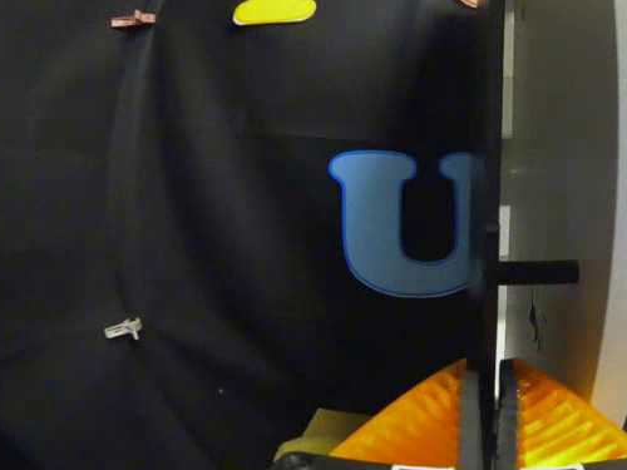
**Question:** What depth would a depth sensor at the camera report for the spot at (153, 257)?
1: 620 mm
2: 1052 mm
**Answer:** 1

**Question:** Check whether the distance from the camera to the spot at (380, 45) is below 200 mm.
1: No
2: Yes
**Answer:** 1

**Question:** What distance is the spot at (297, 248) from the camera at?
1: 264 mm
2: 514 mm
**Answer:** 2

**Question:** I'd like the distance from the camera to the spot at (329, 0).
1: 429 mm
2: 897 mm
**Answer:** 1

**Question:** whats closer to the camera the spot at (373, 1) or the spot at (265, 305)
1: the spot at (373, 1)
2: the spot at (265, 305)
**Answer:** 1

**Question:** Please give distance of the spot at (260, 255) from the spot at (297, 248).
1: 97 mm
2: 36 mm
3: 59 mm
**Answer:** 3

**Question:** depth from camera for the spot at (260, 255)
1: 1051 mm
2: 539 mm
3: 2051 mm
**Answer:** 2

